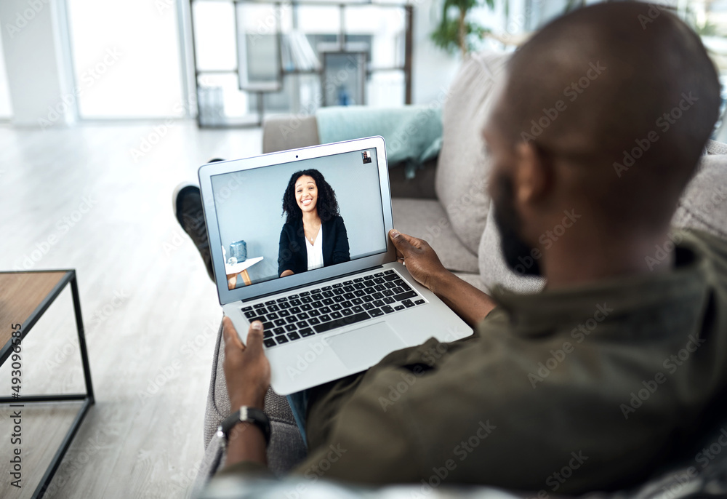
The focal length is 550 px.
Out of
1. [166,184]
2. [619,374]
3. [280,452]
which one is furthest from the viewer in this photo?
[166,184]

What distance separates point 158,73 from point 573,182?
16.6ft

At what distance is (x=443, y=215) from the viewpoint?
1866 mm

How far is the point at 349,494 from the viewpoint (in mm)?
468

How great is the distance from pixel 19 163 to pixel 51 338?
2.44 m

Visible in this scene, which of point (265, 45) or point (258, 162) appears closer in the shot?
point (258, 162)

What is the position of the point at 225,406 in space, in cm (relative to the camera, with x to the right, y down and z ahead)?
(-26, 29, 102)

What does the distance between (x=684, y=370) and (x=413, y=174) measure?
160 cm

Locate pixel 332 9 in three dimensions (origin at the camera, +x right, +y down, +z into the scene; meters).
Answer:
(-0.27, -2.07, 4.77)

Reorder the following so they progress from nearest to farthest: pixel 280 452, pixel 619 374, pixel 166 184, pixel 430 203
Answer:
pixel 619 374, pixel 280 452, pixel 430 203, pixel 166 184

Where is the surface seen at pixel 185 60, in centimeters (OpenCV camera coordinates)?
(-157, -167, 488)

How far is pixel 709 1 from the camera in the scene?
10.4ft

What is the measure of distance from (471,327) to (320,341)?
0.29 metres

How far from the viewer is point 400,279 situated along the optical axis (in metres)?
1.11

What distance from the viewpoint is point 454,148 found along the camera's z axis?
181 cm

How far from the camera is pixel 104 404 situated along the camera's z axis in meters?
1.63

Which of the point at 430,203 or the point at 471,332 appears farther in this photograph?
the point at 430,203

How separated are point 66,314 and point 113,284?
0.86ft

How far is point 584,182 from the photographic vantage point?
1.74ft

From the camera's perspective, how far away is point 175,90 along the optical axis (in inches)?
197

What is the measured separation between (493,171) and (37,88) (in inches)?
203

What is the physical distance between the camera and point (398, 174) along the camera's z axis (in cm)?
209

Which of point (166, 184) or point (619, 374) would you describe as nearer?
point (619, 374)
